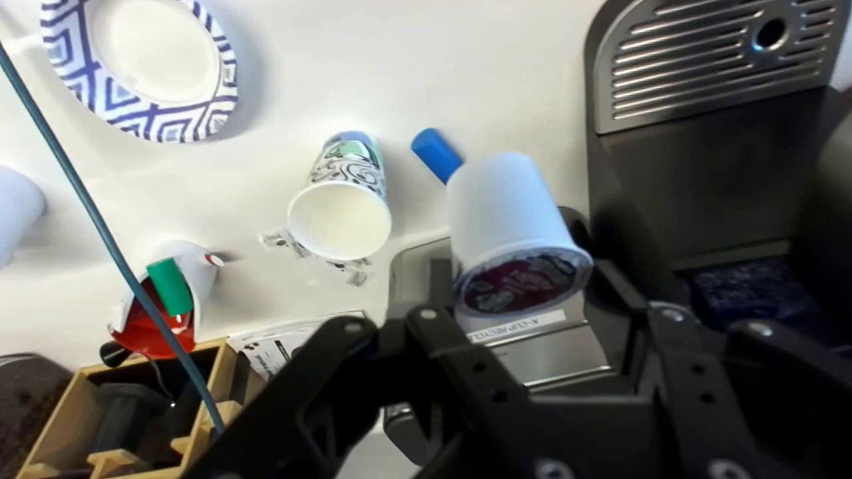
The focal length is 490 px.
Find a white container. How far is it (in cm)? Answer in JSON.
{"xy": [524, 267], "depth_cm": 14.8}
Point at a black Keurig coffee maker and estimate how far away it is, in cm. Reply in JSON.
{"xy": [720, 147], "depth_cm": 40.3}
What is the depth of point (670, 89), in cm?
41.9
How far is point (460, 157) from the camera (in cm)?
50.7
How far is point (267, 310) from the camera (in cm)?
66.8
